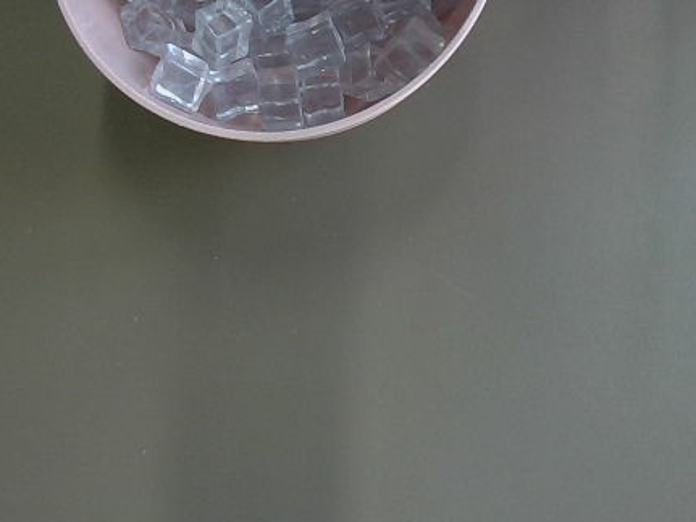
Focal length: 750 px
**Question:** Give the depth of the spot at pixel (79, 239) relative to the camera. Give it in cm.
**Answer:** 40.9 centimetres

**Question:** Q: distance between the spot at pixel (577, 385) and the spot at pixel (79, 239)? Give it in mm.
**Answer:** 276 millimetres

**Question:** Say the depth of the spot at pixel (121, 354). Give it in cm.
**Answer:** 40.5 centimetres

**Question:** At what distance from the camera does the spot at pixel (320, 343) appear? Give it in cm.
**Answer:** 39.8 centimetres

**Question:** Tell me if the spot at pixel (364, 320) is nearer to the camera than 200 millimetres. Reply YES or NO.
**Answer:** NO

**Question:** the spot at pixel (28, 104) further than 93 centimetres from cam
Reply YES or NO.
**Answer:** NO

